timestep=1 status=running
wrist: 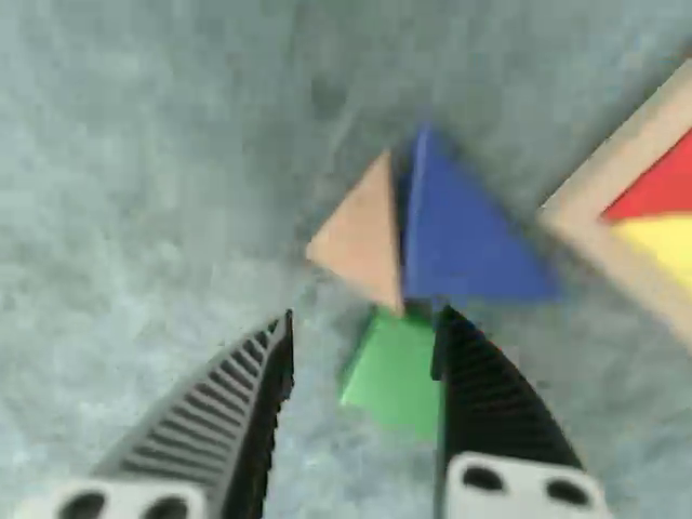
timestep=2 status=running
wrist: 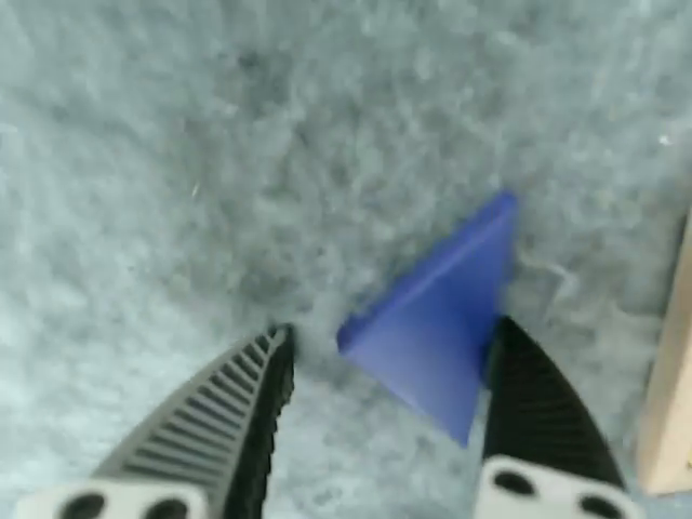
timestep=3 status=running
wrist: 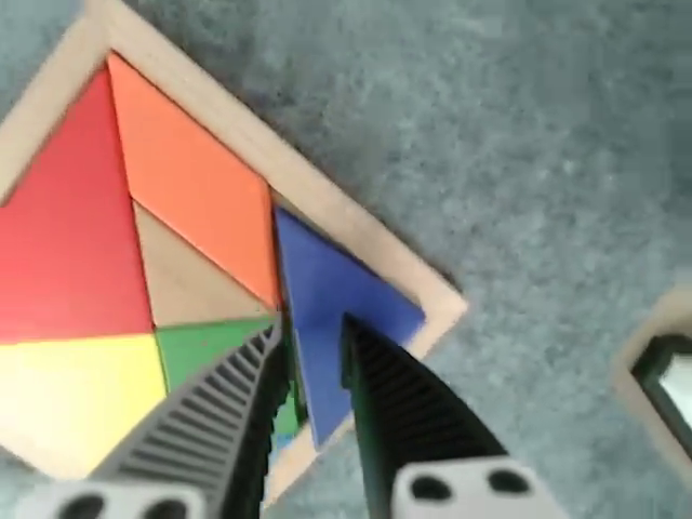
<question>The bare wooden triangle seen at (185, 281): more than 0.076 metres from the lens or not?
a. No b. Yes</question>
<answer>b</answer>
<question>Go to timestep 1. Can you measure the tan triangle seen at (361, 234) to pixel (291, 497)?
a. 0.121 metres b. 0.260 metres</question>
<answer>a</answer>
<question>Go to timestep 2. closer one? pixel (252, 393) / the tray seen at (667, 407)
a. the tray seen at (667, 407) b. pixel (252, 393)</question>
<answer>b</answer>
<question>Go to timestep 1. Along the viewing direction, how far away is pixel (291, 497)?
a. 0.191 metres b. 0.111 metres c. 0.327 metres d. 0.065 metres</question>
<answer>a</answer>
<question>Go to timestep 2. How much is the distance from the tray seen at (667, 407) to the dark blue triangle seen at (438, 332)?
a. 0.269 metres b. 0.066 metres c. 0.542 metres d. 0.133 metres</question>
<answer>b</answer>
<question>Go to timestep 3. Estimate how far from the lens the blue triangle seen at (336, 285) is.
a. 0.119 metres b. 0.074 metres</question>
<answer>a</answer>
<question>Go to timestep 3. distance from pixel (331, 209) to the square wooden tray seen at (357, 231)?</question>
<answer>0.008 metres</answer>
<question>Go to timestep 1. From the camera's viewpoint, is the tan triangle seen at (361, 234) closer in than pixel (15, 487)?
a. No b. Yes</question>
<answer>b</answer>
